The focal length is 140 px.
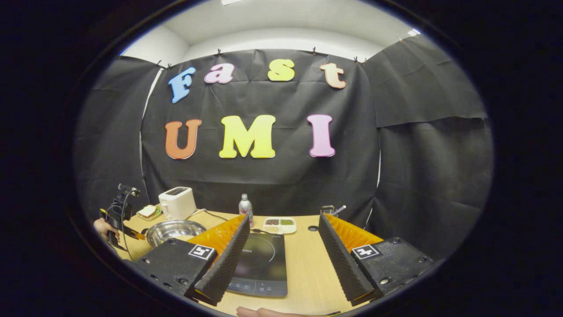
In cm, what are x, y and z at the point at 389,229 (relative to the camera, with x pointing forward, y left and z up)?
(61.0, -69.3, -49.2)

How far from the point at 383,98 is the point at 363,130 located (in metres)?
0.33

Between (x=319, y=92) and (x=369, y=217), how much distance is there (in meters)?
1.12

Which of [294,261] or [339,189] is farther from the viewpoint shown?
[339,189]

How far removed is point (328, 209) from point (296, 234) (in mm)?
227

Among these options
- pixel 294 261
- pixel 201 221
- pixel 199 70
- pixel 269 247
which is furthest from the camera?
pixel 199 70

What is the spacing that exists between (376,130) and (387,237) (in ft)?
2.77

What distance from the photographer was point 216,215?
70.5 centimetres

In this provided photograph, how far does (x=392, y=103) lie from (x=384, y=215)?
33.22 inches

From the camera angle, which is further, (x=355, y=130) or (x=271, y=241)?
(x=355, y=130)

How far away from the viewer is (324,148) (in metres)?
0.85

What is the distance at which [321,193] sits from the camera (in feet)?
2.87

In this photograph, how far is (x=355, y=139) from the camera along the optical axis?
853mm

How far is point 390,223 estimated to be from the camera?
62.3cm

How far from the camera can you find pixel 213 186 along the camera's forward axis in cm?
85.2

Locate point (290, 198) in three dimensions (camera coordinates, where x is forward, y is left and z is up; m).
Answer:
(0.874, -0.053, -0.262)

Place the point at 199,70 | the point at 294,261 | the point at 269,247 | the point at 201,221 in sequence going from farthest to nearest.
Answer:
the point at 199,70
the point at 201,221
the point at 269,247
the point at 294,261

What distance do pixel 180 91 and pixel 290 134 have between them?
3.285ft

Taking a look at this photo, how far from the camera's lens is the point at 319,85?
0.86 m

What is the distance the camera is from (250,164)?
87.3 cm

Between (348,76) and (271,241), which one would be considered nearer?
(271,241)

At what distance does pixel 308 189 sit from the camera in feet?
2.86

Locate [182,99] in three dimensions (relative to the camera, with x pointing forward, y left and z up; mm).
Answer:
(787, 781, 549)
